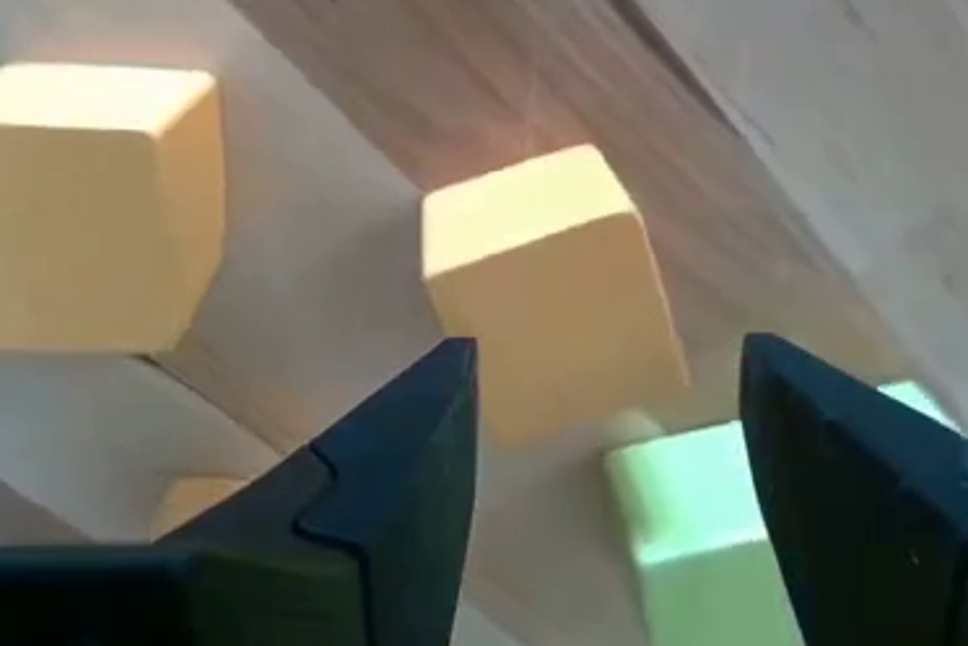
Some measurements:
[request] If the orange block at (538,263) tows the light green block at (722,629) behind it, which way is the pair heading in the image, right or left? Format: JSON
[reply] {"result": "left"}
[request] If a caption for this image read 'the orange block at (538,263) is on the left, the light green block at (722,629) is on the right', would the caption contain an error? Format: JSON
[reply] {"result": "no"}
